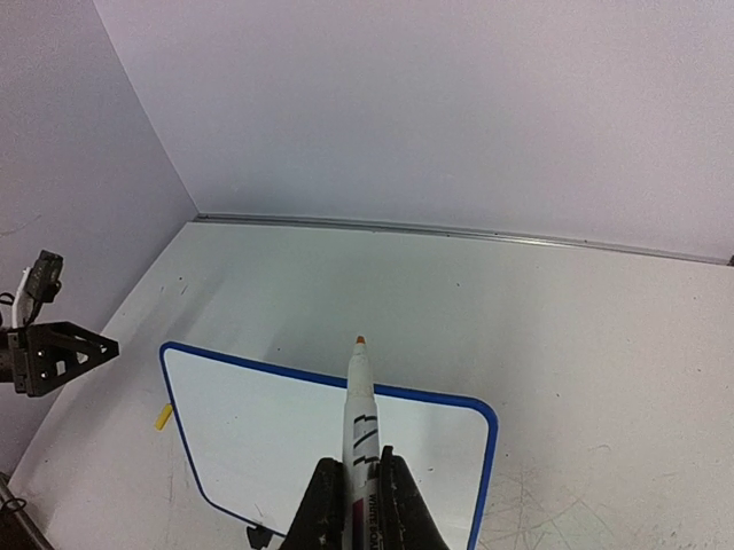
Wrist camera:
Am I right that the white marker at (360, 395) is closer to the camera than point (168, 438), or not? Yes.
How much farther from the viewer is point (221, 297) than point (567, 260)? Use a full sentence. Depth-wise, point (221, 297) exceeds point (567, 260) by 12.1 cm.
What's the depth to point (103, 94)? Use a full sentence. From the lens, point (103, 94) is about 62.1 cm away.
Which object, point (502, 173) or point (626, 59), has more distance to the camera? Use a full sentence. Of point (502, 173) and point (626, 59), the more distant from the viewpoint is point (502, 173).
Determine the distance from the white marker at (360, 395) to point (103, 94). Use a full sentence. The white marker at (360, 395) and point (103, 94) sit about 82.6 cm from each other.
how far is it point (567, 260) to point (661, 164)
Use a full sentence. The Euclidean distance from point (567, 260) to point (661, 164) measures 20.4 cm.
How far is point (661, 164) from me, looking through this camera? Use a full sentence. The camera sees point (661, 164) at a depth of 42.3 cm.
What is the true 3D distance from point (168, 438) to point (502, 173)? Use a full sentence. The distance from point (168, 438) to point (502, 173) is 61.8 cm.
